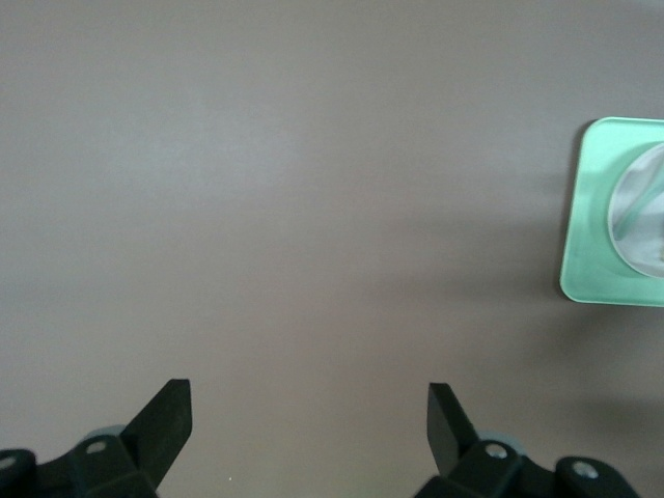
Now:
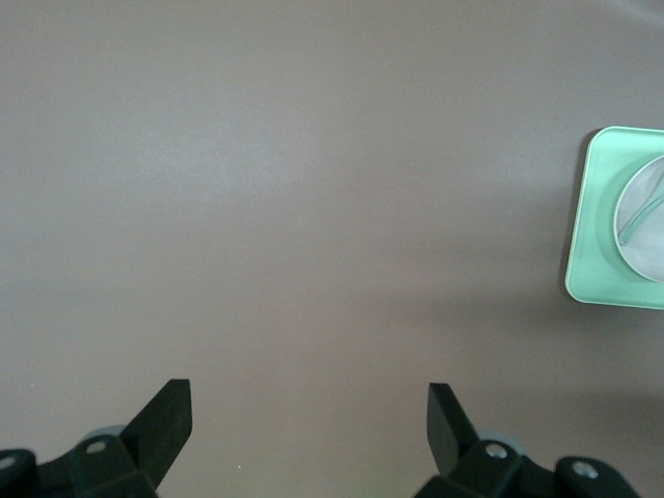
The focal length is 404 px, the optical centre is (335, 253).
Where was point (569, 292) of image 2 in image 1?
[564, 291]
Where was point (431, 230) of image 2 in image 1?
[419, 230]
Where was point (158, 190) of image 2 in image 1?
[130, 195]
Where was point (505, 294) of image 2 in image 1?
[498, 294]
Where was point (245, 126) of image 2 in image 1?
[220, 125]
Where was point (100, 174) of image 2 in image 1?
[67, 180]
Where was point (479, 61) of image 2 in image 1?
[467, 50]
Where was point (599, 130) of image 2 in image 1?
[594, 121]
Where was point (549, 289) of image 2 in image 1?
[544, 288]
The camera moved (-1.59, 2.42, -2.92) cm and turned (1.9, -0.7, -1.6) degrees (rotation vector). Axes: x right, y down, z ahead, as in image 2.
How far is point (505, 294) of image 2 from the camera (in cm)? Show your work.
In image 1: (498, 294)
Lens distortion: small
With the camera's turn undone = (498, 294) rotated by (-1.9, 0.7, 1.6) degrees = (503, 312)
Shift in y = 312 - 294 = 18 px
Pixels from centre = 312 - 253 = 59 px
Depth = (focal length × move down - pixels from centre × move ahead) / shift = (404 × 2.42 - 59 × (-2.92)) / 18 = (977.68 - (-172.28)) / 18 = 1149.96 / 18 = 63.9 cm
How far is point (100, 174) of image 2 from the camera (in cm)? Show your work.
In image 1: (67, 180)
Lens distortion: small
With the camera's turn undone = (67, 180) rotated by (-1.9, 0.7, 1.6) degrees = (77, 187)
Shift in x = 77 - 100 = -23 px
Pixels from centre = 77 - 335 = -258 px
Depth = (focal length × move right - pixels from centre × move ahead) / shift = (404 × (-1.59) - (-258) × (-2.92)) / (-23) = (-642.36 - 753.36) / (-23) = -1395.72 / (-23) = 60.7 cm
